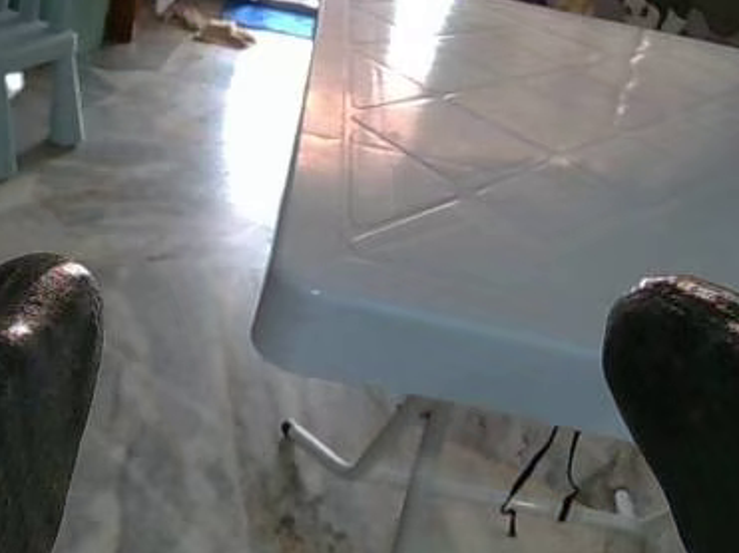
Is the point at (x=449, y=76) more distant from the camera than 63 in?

Nope

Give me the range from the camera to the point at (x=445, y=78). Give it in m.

~0.634 m

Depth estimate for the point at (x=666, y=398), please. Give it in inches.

~3.7 in

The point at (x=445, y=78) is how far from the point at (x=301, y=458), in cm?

~75.0 cm

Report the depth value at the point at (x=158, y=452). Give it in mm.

~1167 mm

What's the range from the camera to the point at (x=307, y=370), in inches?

~13.6 in

